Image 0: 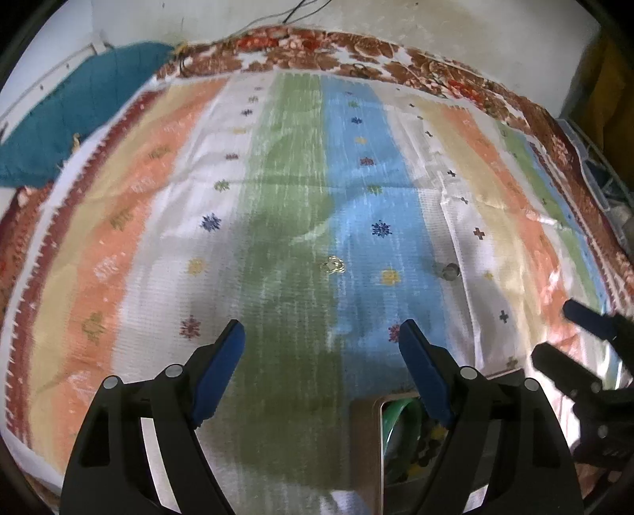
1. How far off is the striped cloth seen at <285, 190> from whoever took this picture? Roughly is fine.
0.28 m
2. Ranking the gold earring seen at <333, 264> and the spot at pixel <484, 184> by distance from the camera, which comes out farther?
the spot at pixel <484, 184>
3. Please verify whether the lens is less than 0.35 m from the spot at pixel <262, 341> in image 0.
yes
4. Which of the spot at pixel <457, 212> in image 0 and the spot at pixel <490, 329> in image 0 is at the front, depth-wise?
the spot at pixel <490, 329> in image 0
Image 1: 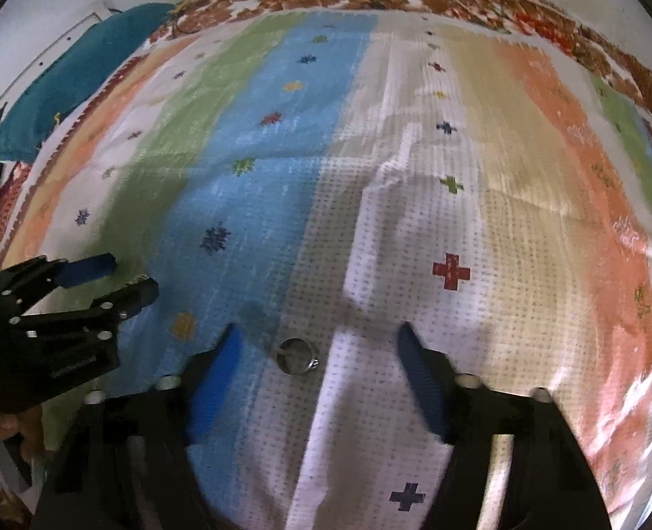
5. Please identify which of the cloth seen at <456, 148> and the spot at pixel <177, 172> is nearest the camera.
the cloth seen at <456, 148>
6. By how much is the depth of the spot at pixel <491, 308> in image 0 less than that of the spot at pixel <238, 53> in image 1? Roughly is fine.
0.05 m
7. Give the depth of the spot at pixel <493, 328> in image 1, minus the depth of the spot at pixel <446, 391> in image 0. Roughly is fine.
0.05 m
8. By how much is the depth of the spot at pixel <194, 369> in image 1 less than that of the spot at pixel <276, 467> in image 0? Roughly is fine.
0.05 m
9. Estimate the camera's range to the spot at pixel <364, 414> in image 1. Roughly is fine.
0.11 m
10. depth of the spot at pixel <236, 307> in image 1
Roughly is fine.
0.14 m
